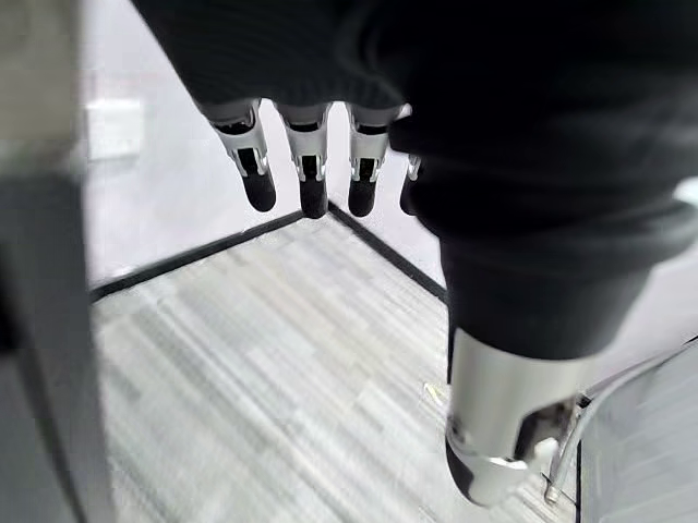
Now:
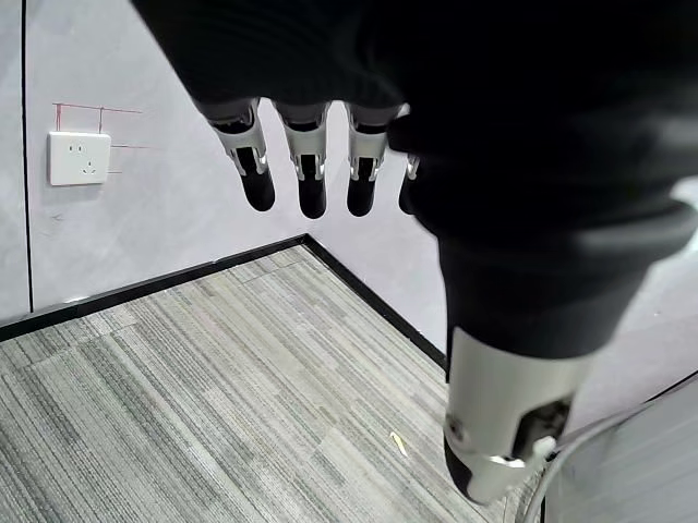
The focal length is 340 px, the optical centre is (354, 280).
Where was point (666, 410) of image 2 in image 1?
out of view
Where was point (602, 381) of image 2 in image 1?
[637, 327]
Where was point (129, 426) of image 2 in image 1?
[184, 384]
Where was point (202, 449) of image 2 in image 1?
[251, 402]
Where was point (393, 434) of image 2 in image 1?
[426, 386]
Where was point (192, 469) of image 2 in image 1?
[244, 420]
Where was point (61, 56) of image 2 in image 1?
[87, 26]
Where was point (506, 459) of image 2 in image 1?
on the gripper
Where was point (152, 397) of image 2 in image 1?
[201, 358]
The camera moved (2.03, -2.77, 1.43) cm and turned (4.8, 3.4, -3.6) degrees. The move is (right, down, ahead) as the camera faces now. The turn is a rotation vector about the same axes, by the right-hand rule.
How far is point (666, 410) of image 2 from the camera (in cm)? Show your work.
In image 1: out of view, so can't triangulate
Estimated depth ≈ 84.3 cm
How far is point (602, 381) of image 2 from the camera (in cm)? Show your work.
In image 1: (637, 327)
Lens distortion: small
Without the rotation = (637, 327) rotated by (-4.8, -3.4, 3.6) degrees = (605, 370)
Parallax in y = 370 - 381 = -11 px
Pixels from centre = 370 - 280 = 90 px
Depth = (focal length × move down - pixels from centre × move ahead) / parallax = (340 × (-2.77) - 90 × 1.43) / (-11) = (-941.8 - 128.7) / (-11) = -1070.5 / (-11) = 97.3 cm
